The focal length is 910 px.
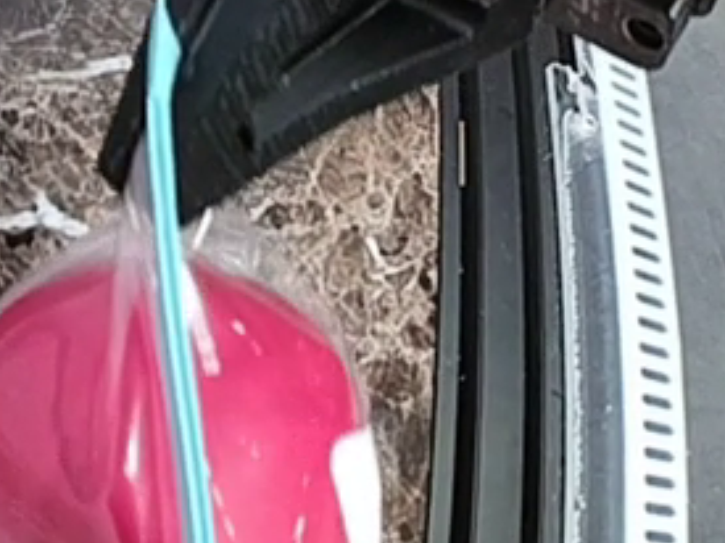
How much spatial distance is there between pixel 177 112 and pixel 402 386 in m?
0.189

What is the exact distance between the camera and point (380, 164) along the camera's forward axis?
322mm

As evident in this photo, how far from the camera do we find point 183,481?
0.100 meters

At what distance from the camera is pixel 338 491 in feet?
0.418

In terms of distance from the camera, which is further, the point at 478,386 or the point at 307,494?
the point at 478,386

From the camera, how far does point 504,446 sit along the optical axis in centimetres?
30.4

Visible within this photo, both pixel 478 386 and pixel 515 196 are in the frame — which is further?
pixel 515 196

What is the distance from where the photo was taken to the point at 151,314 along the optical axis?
4.63 inches

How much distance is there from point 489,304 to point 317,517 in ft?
0.689

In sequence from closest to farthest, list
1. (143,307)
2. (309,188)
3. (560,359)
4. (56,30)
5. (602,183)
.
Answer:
(143,307), (56,30), (309,188), (560,359), (602,183)

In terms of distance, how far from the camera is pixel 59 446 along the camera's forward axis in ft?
0.395

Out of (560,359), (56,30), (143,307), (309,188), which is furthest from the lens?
(560,359)

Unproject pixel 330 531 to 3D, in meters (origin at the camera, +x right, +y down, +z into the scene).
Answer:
(-0.004, 0.036, 0.124)

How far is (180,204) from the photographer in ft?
0.413

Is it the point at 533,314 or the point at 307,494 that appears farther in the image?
the point at 533,314

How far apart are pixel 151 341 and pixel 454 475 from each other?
0.193 m

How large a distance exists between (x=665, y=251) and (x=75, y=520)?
12.87 inches

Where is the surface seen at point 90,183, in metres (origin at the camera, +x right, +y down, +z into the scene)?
(-0.080, -0.026, 0.258)

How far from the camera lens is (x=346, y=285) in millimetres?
294

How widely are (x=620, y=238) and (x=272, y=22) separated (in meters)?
0.291

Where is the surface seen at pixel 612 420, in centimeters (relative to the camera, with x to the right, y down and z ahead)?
(9.6, 5.7, 33.5)

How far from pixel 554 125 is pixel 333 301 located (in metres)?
0.149

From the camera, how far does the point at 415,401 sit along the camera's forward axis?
0.292 metres
